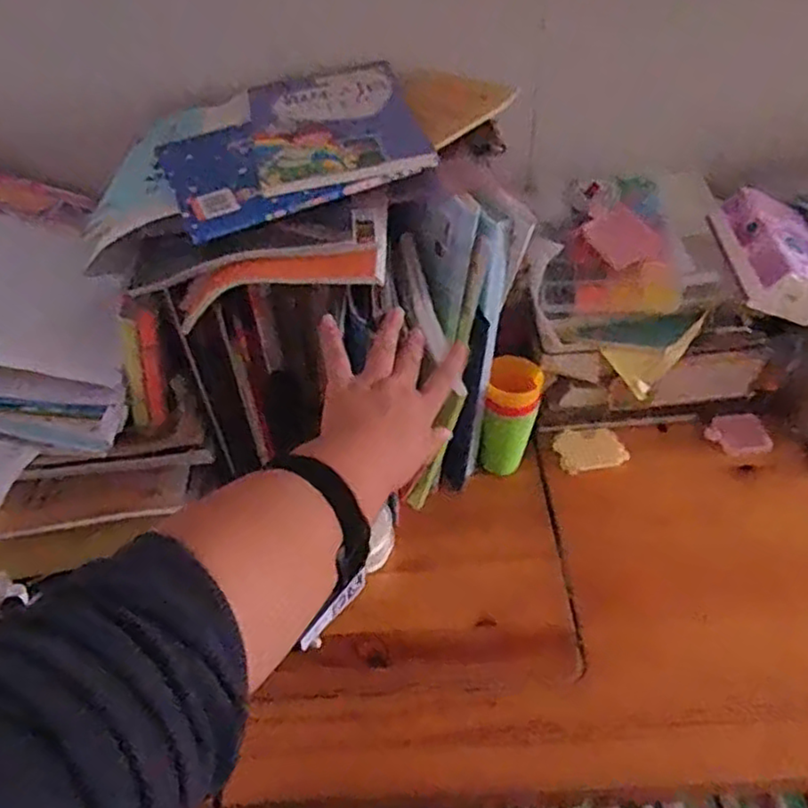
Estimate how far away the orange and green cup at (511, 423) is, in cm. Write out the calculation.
Edges: (521, 357), (497, 476)
True span ≈ 12.8 cm
Span in the image = sqrt((521 - 497)^2 + (476 - 357)^2) = 121 px
Focal length ≈ 690 px
Distance = focal length * true span / span in the image = 690 * 12.8 / 121 = 73.0 cm
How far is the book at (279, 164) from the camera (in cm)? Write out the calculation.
Edges: (168, 185), (408, 106)
True span ≈ 22.6 cm
Span in the image = sqrt((408 - 168)^2 + (185 - 106)^2) = 253 px
Distance = focal length * true span / span in the image = 690 * 22.6 / 253 = 61.6 cm
